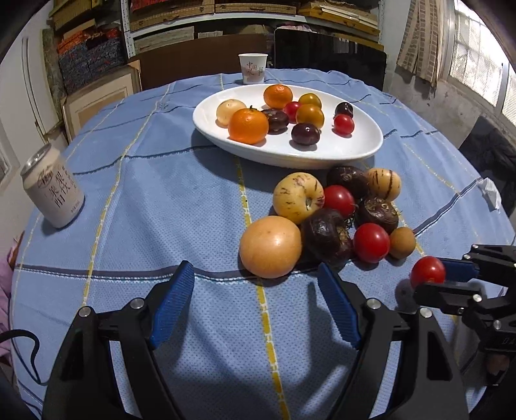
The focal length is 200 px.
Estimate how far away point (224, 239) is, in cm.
15.3
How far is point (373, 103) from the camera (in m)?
0.347
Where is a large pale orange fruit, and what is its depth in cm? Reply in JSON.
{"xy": [270, 246], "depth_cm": 11.9}
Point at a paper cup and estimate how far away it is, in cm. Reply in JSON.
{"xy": [253, 68], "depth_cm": 38.7}
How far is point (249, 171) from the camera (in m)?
0.203
